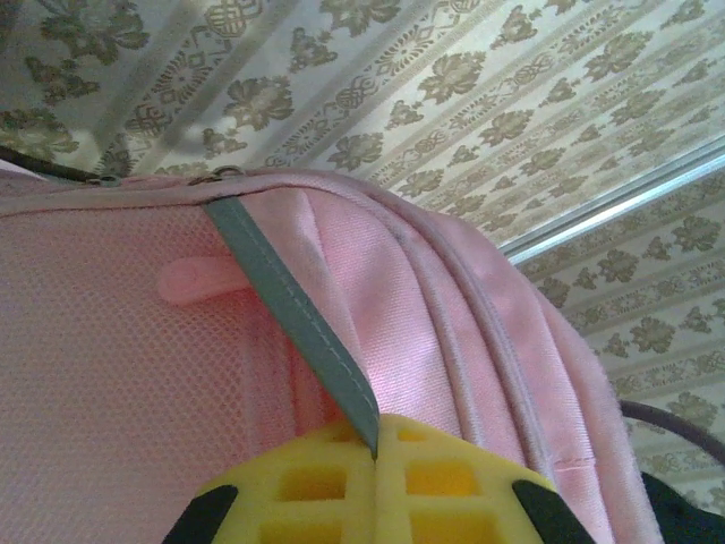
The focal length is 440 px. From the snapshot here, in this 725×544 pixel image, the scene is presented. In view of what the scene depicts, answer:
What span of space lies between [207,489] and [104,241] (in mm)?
75

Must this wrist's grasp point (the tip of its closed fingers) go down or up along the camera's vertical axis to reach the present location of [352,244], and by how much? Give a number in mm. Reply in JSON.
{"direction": "up", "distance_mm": 42}

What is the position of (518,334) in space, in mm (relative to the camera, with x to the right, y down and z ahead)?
(50, 20, 145)

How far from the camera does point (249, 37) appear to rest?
34.4cm

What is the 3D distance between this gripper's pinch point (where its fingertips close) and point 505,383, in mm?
57

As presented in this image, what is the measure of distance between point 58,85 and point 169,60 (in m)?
0.09

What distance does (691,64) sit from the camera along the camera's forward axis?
53.4 centimetres

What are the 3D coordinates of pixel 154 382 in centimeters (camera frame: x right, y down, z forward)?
(-5.0, 2.6, 10.3)

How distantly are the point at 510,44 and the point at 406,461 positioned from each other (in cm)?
45.6

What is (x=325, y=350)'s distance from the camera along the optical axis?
83mm

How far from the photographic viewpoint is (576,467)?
0.14 metres

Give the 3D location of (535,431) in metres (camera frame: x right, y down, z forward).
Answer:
(0.052, 0.049, 0.135)

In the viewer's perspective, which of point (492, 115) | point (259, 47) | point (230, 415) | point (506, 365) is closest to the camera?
point (230, 415)

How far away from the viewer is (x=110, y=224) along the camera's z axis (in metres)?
0.11

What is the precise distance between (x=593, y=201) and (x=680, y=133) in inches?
7.53

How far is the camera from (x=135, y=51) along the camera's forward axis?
1.079ft

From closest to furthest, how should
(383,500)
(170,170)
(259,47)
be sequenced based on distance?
1. (383,500)
2. (259,47)
3. (170,170)

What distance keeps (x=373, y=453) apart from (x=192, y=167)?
0.46 metres

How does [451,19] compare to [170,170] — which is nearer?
[451,19]

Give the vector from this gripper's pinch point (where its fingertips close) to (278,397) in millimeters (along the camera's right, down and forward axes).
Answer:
(-23, -5, 10)

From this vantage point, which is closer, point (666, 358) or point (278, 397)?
point (278, 397)

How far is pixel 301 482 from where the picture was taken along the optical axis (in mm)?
72

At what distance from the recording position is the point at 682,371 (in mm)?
768

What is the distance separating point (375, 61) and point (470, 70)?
0.11 metres

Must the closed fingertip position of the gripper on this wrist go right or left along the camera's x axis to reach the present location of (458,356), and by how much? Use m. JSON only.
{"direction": "right", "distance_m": 0.024}

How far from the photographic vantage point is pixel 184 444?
0.10 metres

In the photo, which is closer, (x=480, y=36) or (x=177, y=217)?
(x=177, y=217)
